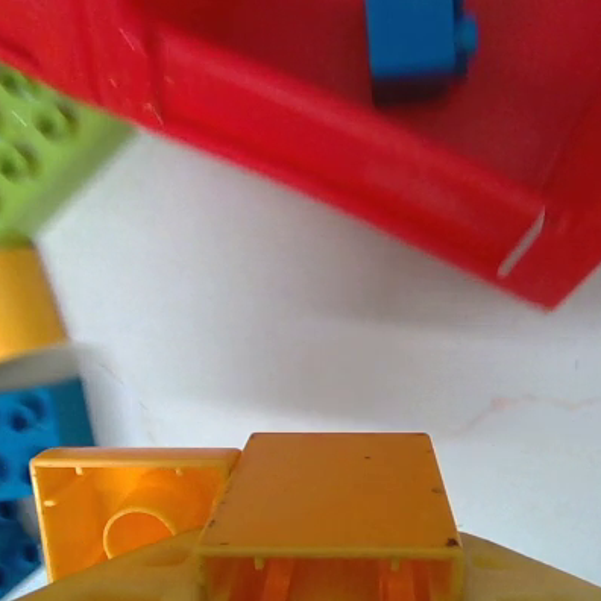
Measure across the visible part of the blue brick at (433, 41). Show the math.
Actual size ≈ 2.4 cm
Endpoints: (368, 45), (474, 39)
Apparent size = sqrt((474 - 368)^2 + (45 - 39)^2) = 106 px
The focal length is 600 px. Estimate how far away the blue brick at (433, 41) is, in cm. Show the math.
Distance = focal length * actual size / apparent size = 600 * 2.4 / 106 = 13.6 cm
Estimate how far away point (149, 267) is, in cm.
18.2
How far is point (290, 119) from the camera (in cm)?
12.8
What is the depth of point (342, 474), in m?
0.09
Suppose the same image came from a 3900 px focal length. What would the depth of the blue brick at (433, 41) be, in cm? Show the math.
Distance = focal length * actual size / apparent size = 3900 * 2.4 / 106 = 88.3 cm
